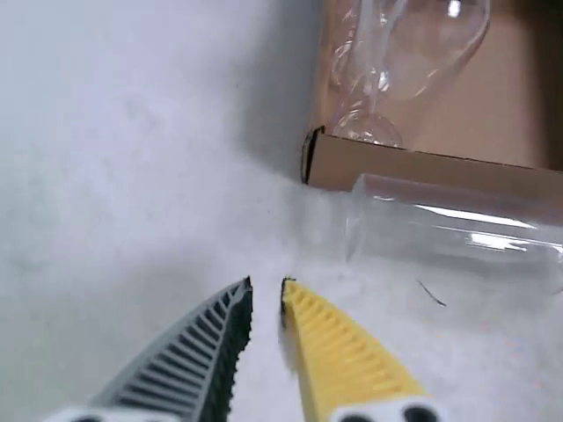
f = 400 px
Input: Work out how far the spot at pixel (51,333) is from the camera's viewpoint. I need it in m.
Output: approx. 0.175 m
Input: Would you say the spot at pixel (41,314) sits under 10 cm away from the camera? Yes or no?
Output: no
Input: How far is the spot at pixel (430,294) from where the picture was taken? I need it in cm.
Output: approx. 18.7 cm
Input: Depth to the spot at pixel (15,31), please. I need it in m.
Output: approx. 0.228 m
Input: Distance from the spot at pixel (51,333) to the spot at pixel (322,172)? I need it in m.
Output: approx. 0.142 m
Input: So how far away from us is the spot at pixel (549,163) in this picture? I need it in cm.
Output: approx. 21.7 cm
